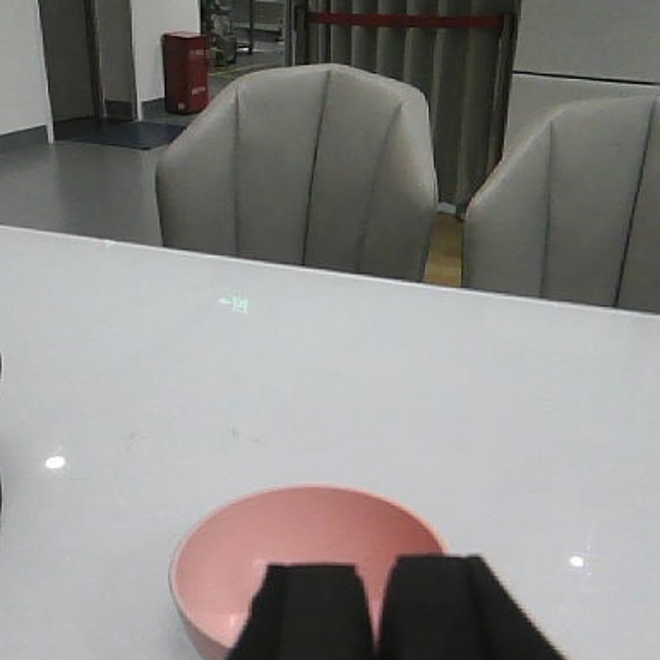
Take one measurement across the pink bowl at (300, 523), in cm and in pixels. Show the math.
Real size ≈ 13.2 cm
Edge pixels: (174, 592), (435, 535)
Size in the image = √((435 - 174)² + (592 - 535)²) = 267 px
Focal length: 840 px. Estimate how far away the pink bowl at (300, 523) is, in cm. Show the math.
Depth = focal length × real size / size in the image = 840 × 13.2 / 267 = 41.5 cm
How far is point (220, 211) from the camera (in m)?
1.436
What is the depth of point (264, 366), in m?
0.739
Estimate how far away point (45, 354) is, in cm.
74.1
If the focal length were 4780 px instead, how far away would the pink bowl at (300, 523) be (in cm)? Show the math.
Depth = focal length × real size / size in the image = 4780 × 13.2 / 267 = 236.3 cm
